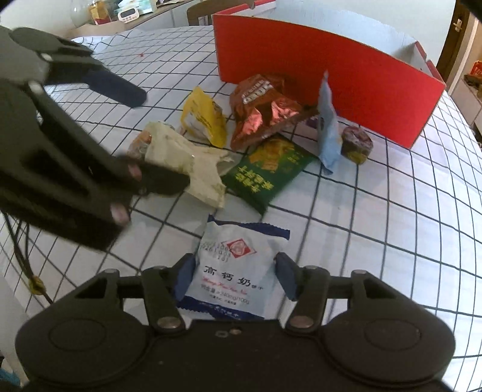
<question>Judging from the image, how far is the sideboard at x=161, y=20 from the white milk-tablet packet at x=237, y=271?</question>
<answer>The distance is about 98.0 cm.</answer>
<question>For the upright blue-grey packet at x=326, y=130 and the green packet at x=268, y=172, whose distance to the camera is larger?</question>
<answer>The green packet is farther.</answer>
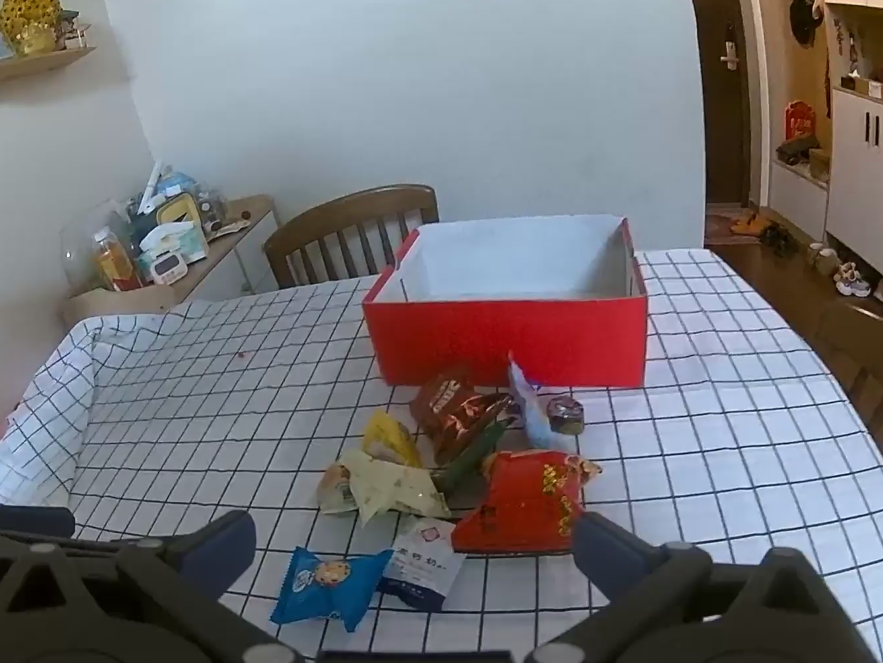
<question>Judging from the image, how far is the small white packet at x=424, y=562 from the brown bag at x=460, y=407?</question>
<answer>The distance is about 14.4 cm.</answer>
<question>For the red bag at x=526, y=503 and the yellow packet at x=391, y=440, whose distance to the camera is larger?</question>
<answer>The yellow packet is farther.</answer>
